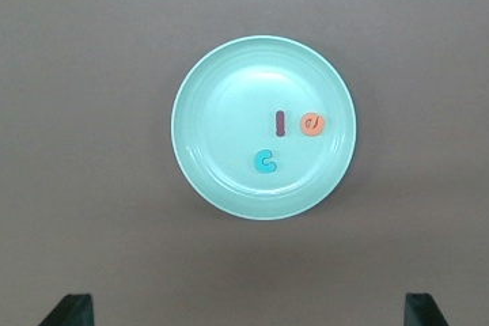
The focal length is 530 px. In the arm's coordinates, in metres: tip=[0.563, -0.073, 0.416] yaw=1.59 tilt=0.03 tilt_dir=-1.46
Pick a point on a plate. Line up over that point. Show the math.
Plate: at (262, 114)
Spot straight below the gripper: (287, 129)
Error right in the image ≈ -0.027 m
Error up in the image ≈ 0.016 m
Image right, in the arm's axes = (cos(yaw), sin(yaw)) = (cos(1.59), sin(1.59)) = (-0.019, 1.000)
Image up, in the arm's axes = (-sin(yaw), cos(yaw)) = (-1.000, -0.019)
Move = error right * image right + error up * image up = -0.027 * (-0.019, 1.000) + 0.016 * (-1.000, -0.019) = (-0.015, -0.027) m
Target = tip + move = (0.563, -0.073) + (-0.015, -0.027) = (0.548, -0.100) m
Length of the move = sqrt((-0.015)^2 + (-0.027)^2) = 0.031 m
Lined up to begin with (within 0.02 m)? 0.031 >= 0.02, so no
